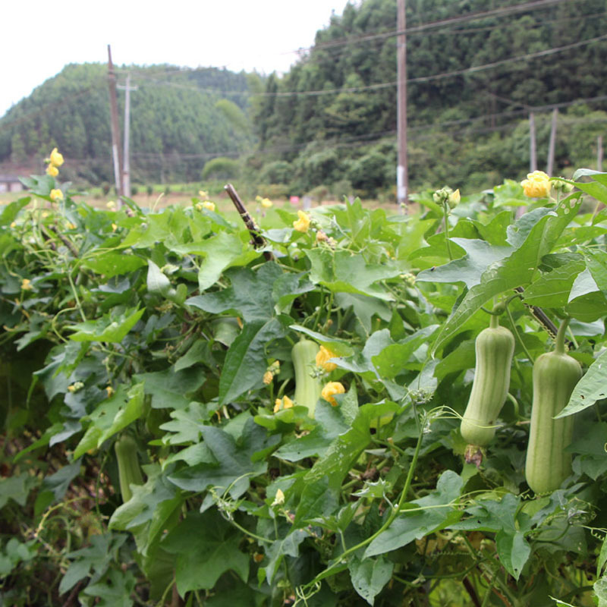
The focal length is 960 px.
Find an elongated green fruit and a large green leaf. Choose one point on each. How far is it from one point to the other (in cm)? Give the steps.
Elongated green fruit: at (543, 420), depth ≈ 130.2 cm
Large green leaf: at (516, 263), depth ≈ 124.4 cm
Offset across the image ≈ 21.5 cm
Depth offset = 130.2 − 124.4 = 5.8 cm
Distance = √(offset across the image² + depth offset²) = √(21.5² + 5.8²) = 22.3 cm
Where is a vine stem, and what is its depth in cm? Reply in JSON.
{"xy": [390, 517], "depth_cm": 137.5}
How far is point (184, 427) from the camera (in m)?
1.79
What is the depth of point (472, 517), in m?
1.34
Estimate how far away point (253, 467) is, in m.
1.71
